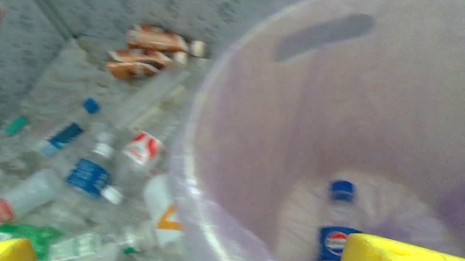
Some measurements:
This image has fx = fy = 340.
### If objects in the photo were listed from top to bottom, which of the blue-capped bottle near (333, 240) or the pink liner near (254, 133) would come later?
The blue-capped bottle

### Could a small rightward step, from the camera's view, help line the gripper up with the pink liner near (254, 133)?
Yes

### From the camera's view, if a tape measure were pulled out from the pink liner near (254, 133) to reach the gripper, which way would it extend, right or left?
Left

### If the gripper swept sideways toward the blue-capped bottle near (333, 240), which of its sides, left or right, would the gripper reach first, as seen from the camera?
Left

